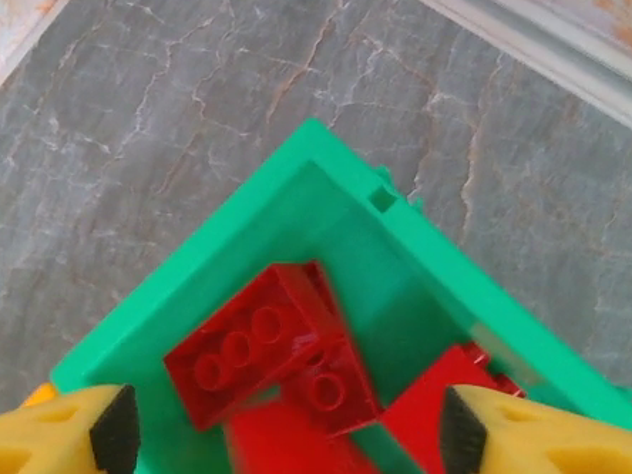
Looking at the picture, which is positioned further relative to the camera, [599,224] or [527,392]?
[599,224]

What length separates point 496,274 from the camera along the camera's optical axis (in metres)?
0.23

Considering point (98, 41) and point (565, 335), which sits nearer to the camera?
point (565, 335)

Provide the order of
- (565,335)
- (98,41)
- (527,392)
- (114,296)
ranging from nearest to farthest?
(527,392)
(565,335)
(114,296)
(98,41)

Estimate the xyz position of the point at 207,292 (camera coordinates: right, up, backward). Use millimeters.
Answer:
(-37, -19, -189)

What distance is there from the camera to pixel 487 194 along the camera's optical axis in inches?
9.25

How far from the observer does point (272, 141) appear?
10.18 inches

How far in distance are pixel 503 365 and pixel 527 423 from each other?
11.3 centimetres

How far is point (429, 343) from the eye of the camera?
228mm

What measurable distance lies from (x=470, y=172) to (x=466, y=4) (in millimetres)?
92

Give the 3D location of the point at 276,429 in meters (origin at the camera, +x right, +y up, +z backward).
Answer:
(-0.013, -0.063, -0.188)

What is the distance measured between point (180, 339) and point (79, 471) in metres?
0.13

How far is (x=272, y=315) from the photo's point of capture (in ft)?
0.64

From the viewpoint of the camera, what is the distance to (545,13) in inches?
10.29

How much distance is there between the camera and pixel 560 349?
5.86 inches

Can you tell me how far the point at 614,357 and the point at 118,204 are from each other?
0.23 metres

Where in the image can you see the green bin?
(395,265)

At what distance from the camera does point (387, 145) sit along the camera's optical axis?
0.25 metres
